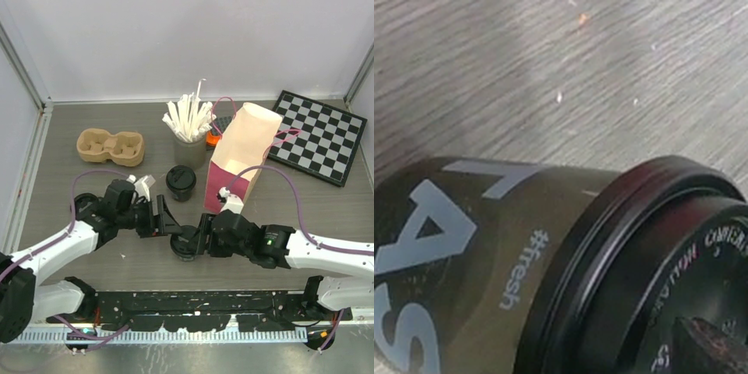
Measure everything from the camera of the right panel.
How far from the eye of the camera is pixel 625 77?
0.30 m

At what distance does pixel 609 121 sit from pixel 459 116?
3.24 inches

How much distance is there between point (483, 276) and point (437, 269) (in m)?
0.02

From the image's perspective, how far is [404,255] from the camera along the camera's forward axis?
187 mm

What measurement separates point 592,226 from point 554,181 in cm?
2.6

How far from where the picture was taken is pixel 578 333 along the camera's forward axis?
0.469 feet

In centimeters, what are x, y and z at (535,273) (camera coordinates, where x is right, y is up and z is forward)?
(-0.6, -1.8, 15.3)

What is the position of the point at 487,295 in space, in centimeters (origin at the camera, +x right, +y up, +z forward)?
(-1.6, -2.4, 16.0)

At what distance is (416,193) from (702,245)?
0.270ft

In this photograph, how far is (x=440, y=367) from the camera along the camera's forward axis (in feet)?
0.55

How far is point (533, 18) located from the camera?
255mm

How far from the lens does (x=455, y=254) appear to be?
173 millimetres

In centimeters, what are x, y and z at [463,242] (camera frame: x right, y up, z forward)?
(-2.3, -1.3, 17.4)

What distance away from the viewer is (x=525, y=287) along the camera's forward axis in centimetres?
15.3

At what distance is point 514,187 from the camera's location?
0.582 ft

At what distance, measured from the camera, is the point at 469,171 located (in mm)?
198
